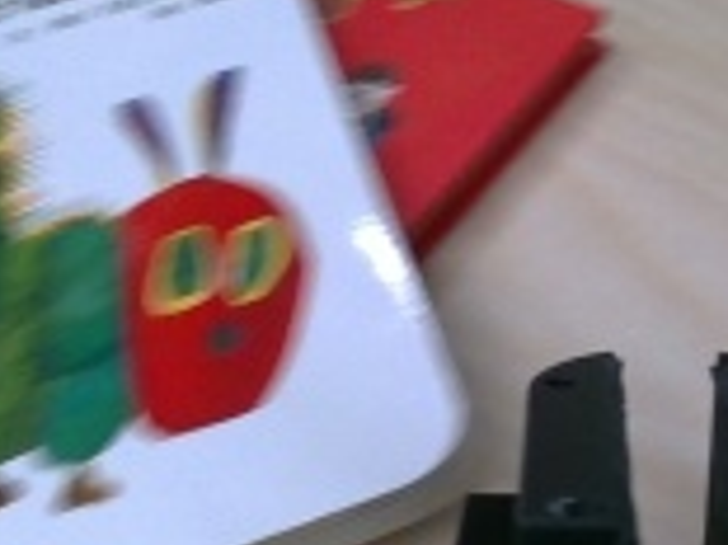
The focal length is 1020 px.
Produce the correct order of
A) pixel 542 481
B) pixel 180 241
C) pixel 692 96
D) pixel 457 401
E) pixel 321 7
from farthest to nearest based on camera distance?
pixel 321 7, pixel 692 96, pixel 180 241, pixel 457 401, pixel 542 481

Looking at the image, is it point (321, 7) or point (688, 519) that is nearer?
point (688, 519)

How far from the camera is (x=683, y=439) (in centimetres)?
13.9

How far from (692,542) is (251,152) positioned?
0.09m

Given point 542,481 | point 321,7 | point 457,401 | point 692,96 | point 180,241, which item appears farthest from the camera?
point 321,7

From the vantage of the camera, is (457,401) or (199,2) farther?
(199,2)

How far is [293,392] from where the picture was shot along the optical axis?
0.13 meters

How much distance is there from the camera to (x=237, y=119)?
0.17 m

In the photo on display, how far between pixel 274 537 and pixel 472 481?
3.2 cm

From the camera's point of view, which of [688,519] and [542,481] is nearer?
[542,481]

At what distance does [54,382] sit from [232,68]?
0.06 metres

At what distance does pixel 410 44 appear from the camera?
0.19 metres

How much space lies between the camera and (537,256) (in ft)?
0.54

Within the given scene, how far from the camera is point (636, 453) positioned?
0.14m

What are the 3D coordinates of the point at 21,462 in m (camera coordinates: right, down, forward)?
(-0.042, 0.024, 0.137)

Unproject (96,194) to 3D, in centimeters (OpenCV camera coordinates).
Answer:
(-3.8, -1.1, 16.4)

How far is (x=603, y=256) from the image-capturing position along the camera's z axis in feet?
0.53

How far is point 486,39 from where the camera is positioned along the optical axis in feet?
0.59

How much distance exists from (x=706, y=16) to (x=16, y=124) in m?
0.12

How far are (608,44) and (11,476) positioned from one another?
0.406 feet

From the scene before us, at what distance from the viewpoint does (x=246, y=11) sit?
7.23 inches

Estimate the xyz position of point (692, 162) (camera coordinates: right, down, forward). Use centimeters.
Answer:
(5.5, -1.9, 16.7)
